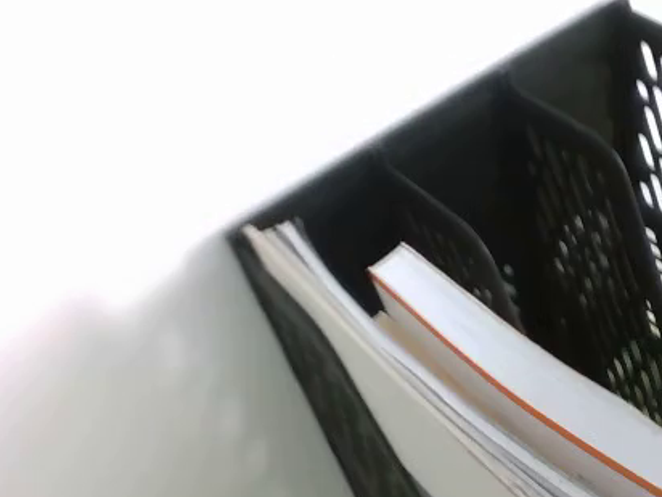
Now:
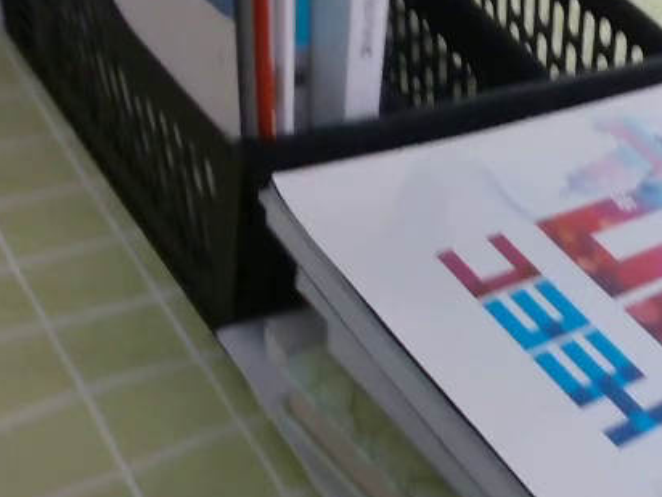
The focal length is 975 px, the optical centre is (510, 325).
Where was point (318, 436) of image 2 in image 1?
out of view
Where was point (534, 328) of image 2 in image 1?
out of view
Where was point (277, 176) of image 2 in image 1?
out of view
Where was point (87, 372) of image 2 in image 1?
out of view
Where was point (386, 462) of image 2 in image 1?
out of view
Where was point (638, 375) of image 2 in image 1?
out of view
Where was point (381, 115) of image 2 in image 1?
out of view
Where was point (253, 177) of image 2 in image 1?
out of view
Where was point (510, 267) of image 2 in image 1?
out of view
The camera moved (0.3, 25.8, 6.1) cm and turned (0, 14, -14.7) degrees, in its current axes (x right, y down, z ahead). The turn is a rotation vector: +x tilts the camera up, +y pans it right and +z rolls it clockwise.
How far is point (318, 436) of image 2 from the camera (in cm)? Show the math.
In image 1: out of view, so can't triangulate
Depth ≈ 37.4 cm
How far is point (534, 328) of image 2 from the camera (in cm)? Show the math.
In image 1: out of view, so can't triangulate
Depth ≈ 34.4 cm
